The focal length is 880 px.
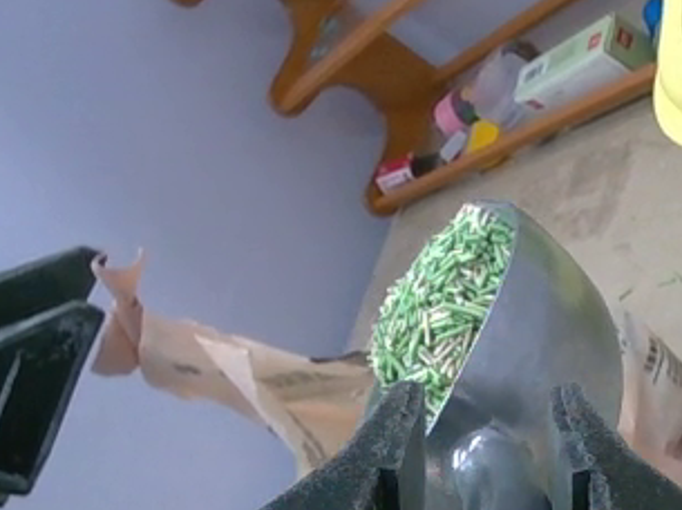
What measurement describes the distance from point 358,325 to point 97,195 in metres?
0.278

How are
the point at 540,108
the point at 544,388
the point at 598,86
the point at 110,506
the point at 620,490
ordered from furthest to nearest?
the point at 110,506, the point at 540,108, the point at 598,86, the point at 544,388, the point at 620,490

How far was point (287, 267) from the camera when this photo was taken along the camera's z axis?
93.4cm

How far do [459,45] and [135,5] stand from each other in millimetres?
329

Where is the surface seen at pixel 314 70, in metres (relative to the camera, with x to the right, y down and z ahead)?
(-0.022, -0.170, 0.841)

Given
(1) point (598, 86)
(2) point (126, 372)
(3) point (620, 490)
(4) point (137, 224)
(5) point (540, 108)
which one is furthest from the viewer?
(4) point (137, 224)

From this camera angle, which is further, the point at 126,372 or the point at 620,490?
the point at 126,372

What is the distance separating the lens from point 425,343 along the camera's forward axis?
0.553ft

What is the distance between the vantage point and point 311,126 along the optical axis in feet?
3.193

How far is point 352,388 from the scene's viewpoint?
0.370 m

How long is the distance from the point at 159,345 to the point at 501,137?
1.442 ft

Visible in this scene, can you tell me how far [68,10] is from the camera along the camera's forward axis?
0.892 meters

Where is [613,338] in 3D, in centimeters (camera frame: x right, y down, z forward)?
(5.6, 1.7, 17.4)

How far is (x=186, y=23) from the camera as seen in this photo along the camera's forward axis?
0.937 meters

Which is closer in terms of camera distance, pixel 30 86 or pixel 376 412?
pixel 376 412

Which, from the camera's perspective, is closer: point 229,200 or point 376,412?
point 376,412

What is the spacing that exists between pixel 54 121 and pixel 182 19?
0.168m

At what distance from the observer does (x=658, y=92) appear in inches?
17.39

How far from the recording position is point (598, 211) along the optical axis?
0.612 metres

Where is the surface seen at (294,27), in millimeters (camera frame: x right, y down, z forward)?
(-45, -232, 937)

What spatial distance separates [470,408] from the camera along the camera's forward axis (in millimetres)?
152

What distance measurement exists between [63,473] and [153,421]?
87 mm

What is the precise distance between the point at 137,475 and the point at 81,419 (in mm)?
72
